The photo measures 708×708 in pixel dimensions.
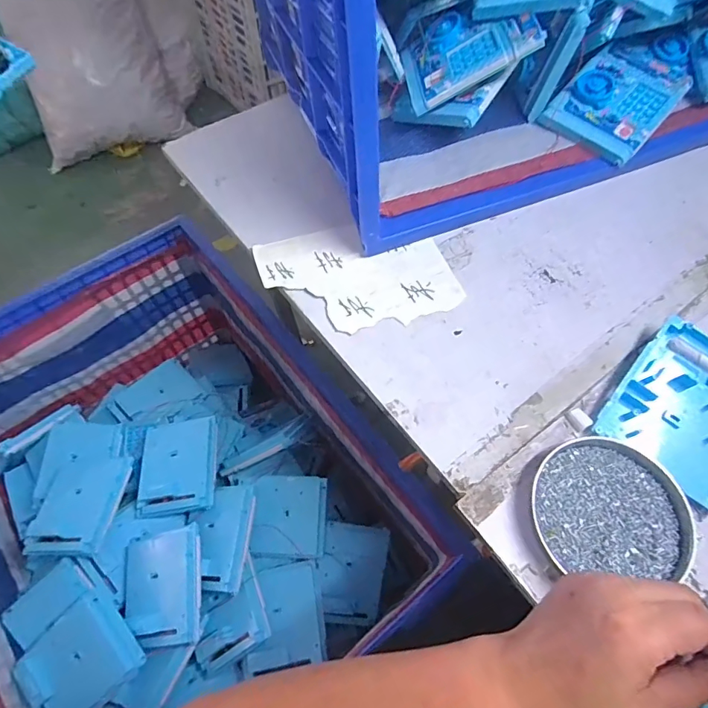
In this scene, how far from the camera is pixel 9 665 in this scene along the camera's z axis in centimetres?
66.9

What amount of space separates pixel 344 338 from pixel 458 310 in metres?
0.132

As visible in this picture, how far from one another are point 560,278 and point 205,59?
1.785 metres

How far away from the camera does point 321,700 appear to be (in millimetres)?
276

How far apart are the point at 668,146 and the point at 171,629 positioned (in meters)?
1.011

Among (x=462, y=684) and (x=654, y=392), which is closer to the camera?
(x=462, y=684)

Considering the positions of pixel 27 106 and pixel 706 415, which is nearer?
pixel 706 415

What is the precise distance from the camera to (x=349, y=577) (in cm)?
78.6

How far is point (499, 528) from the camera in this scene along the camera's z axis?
40.0 cm

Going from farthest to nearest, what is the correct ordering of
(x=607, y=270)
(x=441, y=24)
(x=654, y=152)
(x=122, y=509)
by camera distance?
1. (x=122, y=509)
2. (x=654, y=152)
3. (x=441, y=24)
4. (x=607, y=270)

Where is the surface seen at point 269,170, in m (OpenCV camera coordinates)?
(-0.112, -0.243, 0.630)

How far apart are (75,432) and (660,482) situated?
3.099ft

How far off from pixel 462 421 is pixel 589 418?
128 millimetres

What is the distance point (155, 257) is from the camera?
3.124 ft

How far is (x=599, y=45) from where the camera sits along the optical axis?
611mm

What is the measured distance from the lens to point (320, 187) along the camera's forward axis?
23.84 inches

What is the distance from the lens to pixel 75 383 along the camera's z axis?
3.434ft

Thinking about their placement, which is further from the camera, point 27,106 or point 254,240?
point 27,106

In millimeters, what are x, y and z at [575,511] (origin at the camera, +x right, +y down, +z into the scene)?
(198, 141, 396)

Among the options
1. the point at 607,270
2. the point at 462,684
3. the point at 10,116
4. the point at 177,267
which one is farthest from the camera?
the point at 10,116

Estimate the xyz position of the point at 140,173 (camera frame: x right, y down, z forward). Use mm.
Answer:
(-647, -546, 1460)

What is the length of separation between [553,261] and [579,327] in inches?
3.63

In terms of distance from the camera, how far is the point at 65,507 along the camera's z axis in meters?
0.766
